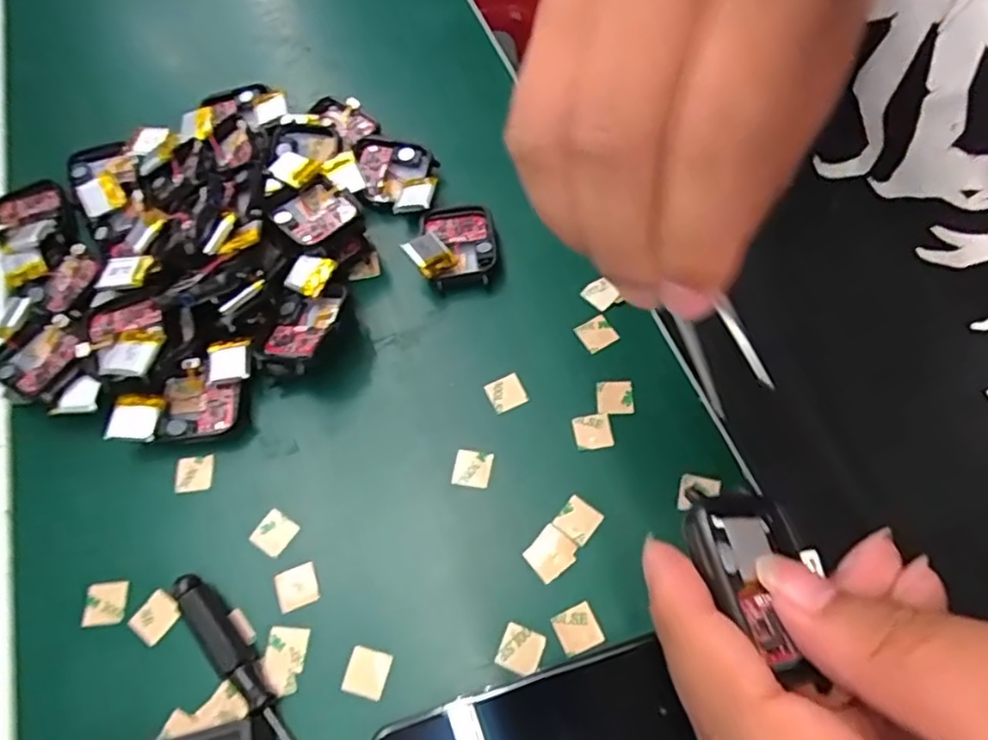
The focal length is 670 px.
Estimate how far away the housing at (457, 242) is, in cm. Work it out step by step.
Edge pixels: (401, 247), (499, 247)
Real span: about 4.8 cm
Span in the image = 499 - 401 = 98 px
Depth = focal length * real span / span in the image = 670 * 4.8 / 98 = 32.8 cm
